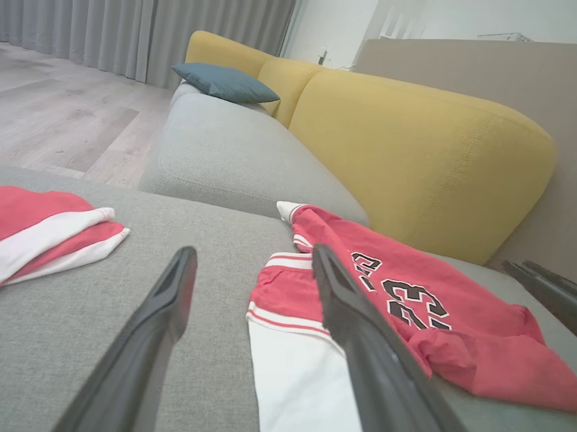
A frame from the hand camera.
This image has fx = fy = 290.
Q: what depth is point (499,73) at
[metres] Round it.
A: Depth: 1.0 meters.
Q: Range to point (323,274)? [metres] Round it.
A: 0.1 meters.
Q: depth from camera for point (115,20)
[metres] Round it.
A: Somewhere near 2.9 meters.
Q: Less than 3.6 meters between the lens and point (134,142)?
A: Yes.
